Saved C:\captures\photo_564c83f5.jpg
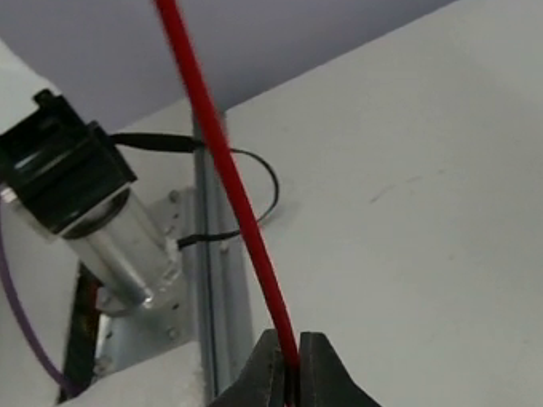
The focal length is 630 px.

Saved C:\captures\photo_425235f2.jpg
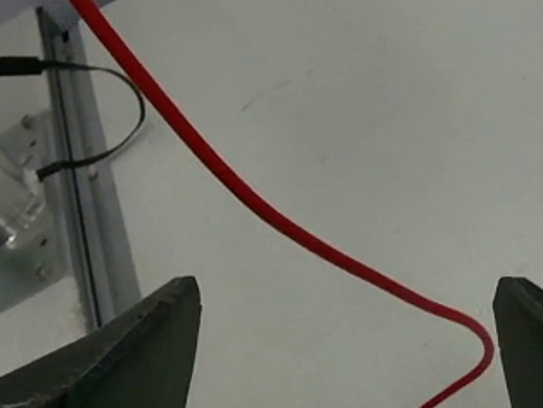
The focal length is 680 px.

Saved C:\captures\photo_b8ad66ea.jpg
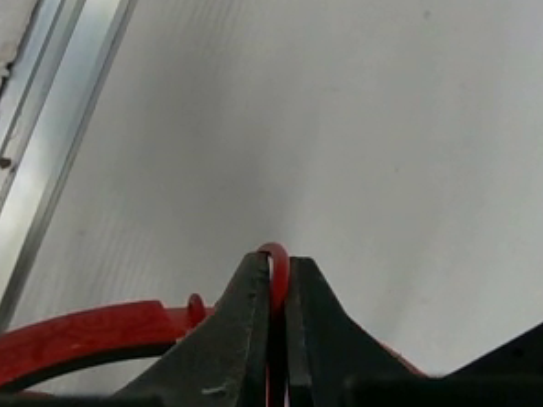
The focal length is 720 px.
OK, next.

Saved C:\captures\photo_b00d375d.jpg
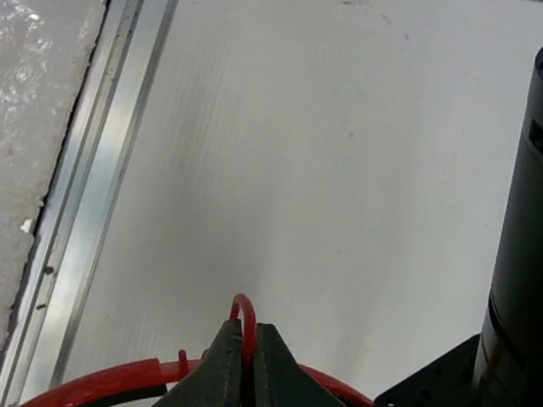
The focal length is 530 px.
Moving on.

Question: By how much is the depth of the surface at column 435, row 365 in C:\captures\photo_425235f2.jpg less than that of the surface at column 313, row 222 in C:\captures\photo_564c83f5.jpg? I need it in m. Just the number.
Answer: 0.16

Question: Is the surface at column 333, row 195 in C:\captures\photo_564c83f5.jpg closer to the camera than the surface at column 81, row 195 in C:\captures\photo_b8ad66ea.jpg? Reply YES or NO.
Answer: NO.

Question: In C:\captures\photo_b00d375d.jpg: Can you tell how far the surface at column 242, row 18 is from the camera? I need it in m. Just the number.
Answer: 0.36

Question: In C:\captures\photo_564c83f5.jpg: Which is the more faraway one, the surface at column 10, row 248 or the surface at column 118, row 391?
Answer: surface at column 10, row 248

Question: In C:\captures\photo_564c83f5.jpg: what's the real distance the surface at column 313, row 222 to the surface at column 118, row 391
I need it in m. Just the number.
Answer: 0.20

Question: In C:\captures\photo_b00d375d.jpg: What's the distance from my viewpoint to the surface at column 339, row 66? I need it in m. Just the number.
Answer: 0.39

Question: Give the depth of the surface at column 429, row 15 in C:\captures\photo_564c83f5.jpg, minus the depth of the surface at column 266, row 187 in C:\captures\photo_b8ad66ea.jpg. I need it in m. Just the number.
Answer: 0.32

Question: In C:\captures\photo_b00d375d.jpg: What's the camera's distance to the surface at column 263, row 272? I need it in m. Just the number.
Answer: 0.36

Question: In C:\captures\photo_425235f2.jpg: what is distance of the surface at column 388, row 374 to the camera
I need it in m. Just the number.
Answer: 0.35

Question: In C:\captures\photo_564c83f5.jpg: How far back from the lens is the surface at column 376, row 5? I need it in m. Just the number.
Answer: 0.72

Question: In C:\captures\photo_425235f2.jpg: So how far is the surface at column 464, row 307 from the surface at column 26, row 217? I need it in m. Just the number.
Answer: 0.33

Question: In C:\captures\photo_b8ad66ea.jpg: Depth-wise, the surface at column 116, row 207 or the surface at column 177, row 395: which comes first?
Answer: surface at column 177, row 395

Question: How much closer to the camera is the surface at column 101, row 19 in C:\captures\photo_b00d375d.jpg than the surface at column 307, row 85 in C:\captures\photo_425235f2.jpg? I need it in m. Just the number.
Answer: 0.19

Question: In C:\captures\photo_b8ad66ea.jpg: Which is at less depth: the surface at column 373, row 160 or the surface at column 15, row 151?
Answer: surface at column 15, row 151

